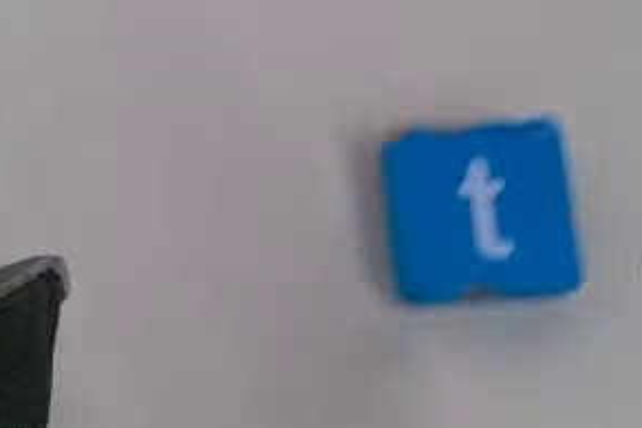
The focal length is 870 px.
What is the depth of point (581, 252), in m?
0.149
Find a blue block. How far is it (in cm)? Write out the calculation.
Position in the image: (482, 193)
Endpoints: (389, 220), (569, 205)
Size in pixels = √((569 − 389)² + (220 − 205)²) = 181 px
Physical size ≈ 3.0 cm
Distance = focal length × physical size ÷ size in pixels = 870 × 3.0 ÷ 181 = 14.4 cm
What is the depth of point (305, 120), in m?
0.156
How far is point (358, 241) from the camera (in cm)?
15.0
